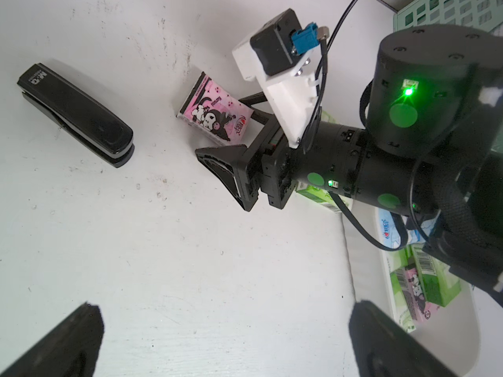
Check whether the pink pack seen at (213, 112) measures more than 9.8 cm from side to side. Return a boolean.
false

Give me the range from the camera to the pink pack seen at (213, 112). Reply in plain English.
Looking through the camera, the pink pack seen at (213, 112) is about 0.304 m away.

